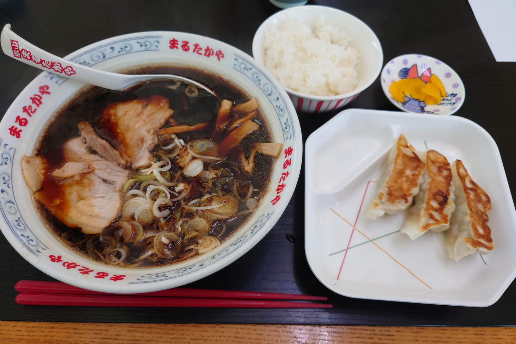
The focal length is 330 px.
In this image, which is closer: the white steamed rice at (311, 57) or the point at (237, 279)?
The point at (237, 279).
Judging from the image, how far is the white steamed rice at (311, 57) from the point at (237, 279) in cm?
21.7 cm.
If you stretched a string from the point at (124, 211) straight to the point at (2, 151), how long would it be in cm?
8.9 cm.
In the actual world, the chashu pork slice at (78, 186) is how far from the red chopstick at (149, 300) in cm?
9.4 cm.
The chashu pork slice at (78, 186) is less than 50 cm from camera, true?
Yes.
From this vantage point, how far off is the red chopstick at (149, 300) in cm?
22.6 cm.
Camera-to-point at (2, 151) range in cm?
22.2 cm.
